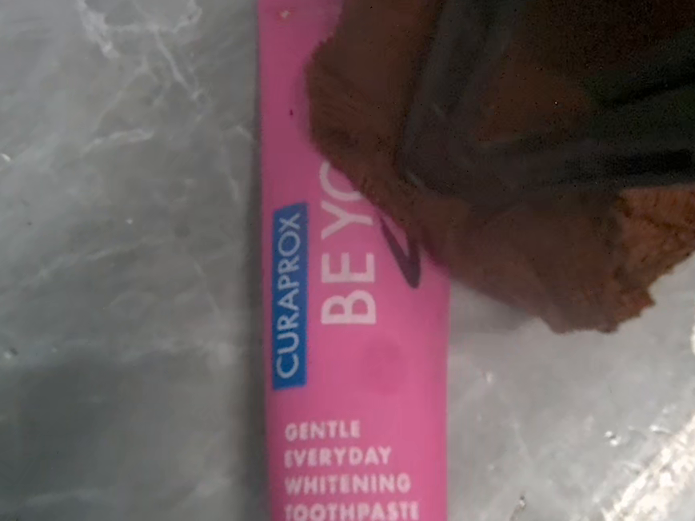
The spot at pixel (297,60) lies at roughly 11 centimeters from the camera.
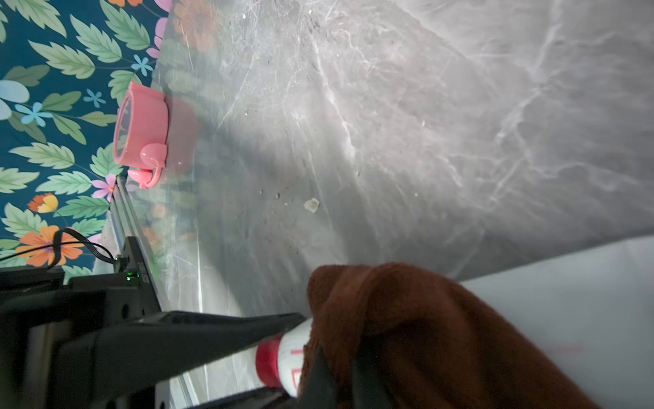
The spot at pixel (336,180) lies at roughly 13 centimeters from the camera.
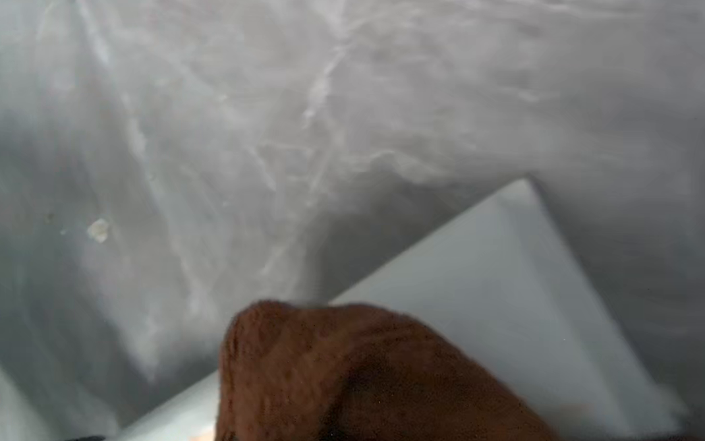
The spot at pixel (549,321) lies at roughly 11 centimeters from the camera.
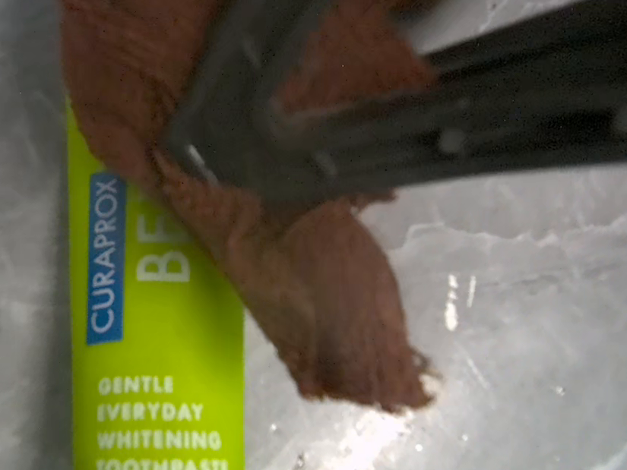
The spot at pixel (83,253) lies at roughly 9 centimeters from the camera.
